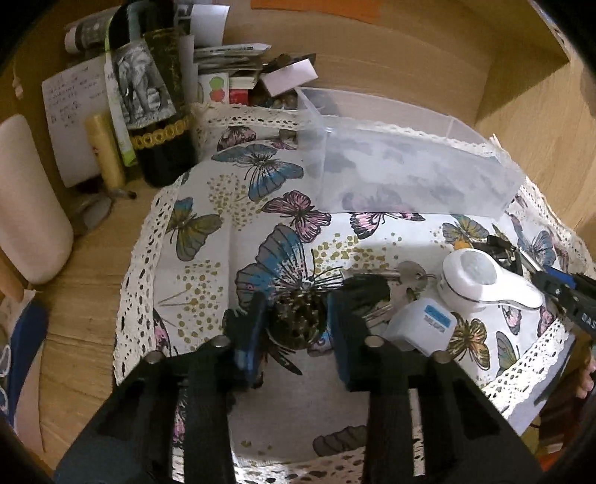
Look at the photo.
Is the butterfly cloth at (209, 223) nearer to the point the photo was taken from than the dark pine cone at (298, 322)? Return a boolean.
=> false
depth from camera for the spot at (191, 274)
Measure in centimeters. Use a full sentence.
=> From the viewpoint of this photo, the spot at (191, 274) is 13 centimetres away.
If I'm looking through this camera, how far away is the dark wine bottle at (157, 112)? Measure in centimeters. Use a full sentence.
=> The distance between the lens and the dark wine bottle at (157, 112) is 16 centimetres.
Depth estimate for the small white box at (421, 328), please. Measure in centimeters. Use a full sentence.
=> The camera is separated from the small white box at (421, 328) by 9 centimetres.
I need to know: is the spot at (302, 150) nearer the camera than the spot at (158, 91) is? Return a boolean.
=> false
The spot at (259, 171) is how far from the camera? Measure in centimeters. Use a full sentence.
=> The distance between the lens and the spot at (259, 171) is 21 centimetres.
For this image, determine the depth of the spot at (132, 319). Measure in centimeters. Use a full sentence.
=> From the look of it, the spot at (132, 319) is 11 centimetres from the camera.
